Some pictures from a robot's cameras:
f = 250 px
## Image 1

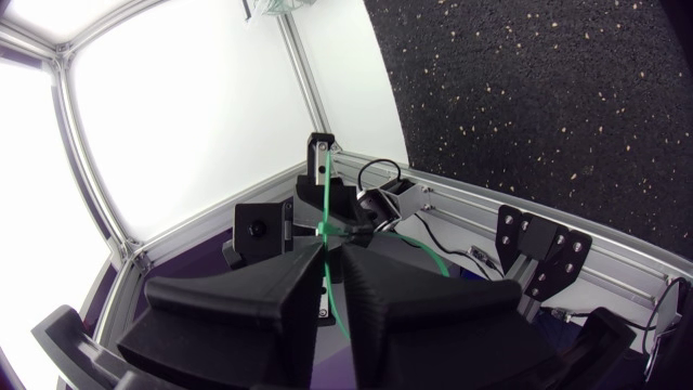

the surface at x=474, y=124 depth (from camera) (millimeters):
313
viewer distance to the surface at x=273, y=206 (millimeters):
207
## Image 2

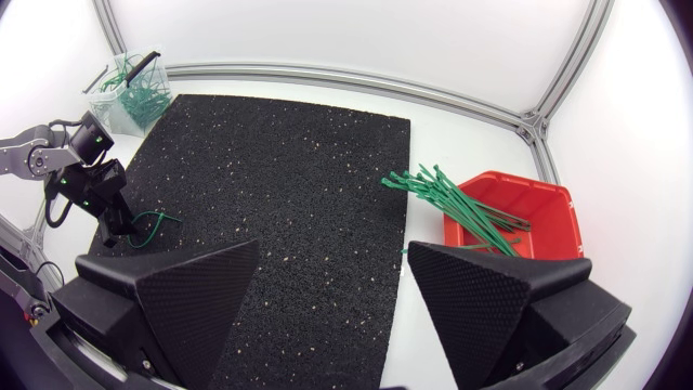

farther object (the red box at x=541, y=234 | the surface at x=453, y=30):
surface at x=453, y=30
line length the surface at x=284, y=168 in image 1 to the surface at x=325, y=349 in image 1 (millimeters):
1014
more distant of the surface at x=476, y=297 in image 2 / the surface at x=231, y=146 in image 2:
surface at x=231, y=146 in image 2
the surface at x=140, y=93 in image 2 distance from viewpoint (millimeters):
412
